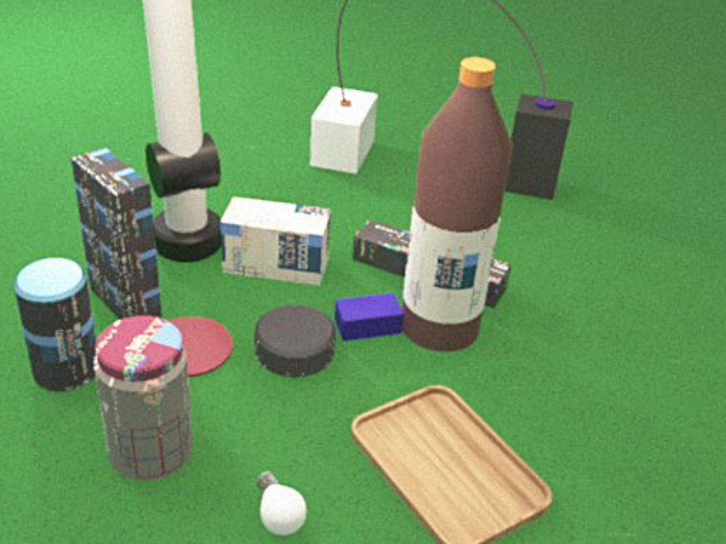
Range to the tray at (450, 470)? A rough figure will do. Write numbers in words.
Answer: eighty-two centimetres
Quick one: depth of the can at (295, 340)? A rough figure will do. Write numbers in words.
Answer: ninety centimetres
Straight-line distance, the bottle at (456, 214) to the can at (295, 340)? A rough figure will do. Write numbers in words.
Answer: twenty-one centimetres
